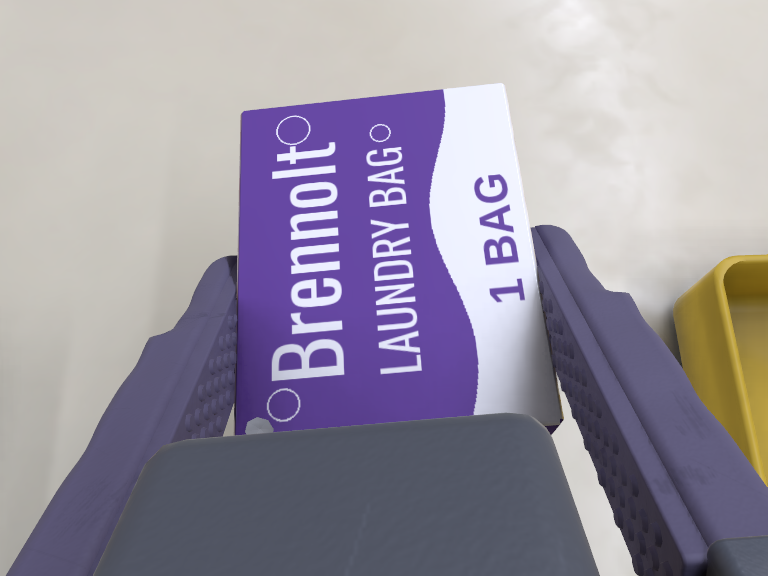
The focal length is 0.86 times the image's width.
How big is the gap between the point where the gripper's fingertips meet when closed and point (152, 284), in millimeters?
197

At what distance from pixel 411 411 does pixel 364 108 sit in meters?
0.076

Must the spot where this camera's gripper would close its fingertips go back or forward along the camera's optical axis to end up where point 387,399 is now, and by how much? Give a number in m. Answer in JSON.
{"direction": "back", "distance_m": 0.034}

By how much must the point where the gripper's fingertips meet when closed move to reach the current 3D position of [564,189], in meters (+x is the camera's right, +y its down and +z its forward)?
(0.092, -0.046, 0.172)

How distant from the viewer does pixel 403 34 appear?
0.378 meters

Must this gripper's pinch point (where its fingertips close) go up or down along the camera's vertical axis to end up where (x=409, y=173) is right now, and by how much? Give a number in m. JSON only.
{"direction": "up", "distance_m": 0.022}

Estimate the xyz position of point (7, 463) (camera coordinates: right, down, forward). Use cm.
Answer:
(-17.1, 8.0, 29.9)

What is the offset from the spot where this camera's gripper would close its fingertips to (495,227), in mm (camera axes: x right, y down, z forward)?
(24, -9, -21)

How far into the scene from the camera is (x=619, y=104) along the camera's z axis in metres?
0.358

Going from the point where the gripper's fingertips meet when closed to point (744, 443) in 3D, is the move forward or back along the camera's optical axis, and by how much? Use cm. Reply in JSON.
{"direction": "forward", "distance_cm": 8.0}

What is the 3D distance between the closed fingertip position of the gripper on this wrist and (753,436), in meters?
0.168

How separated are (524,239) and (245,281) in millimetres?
63

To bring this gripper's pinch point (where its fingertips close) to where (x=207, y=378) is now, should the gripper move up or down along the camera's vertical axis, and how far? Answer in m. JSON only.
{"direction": "down", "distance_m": 0.021}

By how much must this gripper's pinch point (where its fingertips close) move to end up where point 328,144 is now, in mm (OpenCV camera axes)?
(-15, -30, -9)

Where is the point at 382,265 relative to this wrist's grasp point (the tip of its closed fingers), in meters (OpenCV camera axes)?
(-0.001, -0.001, -0.022)

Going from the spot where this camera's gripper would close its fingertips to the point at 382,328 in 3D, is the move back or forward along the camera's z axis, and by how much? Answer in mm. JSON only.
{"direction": "back", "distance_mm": 28}

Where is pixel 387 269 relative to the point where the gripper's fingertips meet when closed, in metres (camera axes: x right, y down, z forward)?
(0.000, 0.000, -0.023)

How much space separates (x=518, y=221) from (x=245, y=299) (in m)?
0.063

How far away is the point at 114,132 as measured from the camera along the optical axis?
1.182 feet

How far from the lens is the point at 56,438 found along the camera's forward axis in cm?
30.3
